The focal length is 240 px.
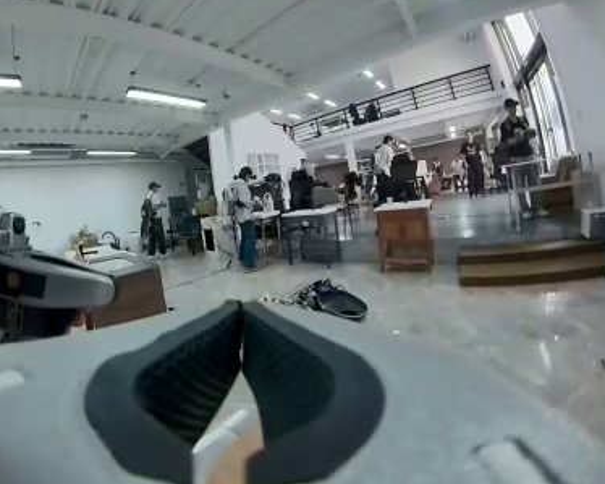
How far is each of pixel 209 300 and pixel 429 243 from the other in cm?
265.0

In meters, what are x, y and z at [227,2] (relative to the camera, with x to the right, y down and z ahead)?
(-0.549, -2.080, 1.423)

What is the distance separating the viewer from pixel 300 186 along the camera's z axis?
178.16 inches

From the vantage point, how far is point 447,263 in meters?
3.065

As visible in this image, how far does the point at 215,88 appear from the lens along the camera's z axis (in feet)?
10.421

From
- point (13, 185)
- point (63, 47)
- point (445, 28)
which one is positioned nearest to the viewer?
point (63, 47)

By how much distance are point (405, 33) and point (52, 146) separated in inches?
248.14

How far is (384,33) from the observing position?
95.30 inches

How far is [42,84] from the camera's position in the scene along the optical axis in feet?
4.917

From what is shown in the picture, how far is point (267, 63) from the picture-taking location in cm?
276.4

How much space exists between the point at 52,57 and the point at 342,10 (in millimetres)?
3230

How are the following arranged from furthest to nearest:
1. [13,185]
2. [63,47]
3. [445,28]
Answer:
[13,185] > [445,28] > [63,47]

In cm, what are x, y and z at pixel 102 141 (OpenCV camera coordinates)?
(-394.2, -184.9, 352.1)

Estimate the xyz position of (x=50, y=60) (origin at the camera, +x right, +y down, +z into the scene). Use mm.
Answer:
(-2597, -1796, 1212)

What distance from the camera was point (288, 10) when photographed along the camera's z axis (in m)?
1.743

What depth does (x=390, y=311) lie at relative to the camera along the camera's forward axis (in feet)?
7.373

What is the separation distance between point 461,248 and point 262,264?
110.13 inches

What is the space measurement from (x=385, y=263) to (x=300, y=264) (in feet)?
4.155

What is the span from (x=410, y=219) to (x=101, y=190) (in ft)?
17.726

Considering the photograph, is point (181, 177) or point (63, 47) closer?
point (63, 47)

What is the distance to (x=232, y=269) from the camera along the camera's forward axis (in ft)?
12.748

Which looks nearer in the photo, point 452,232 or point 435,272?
point 435,272

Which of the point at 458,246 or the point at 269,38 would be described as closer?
the point at 269,38
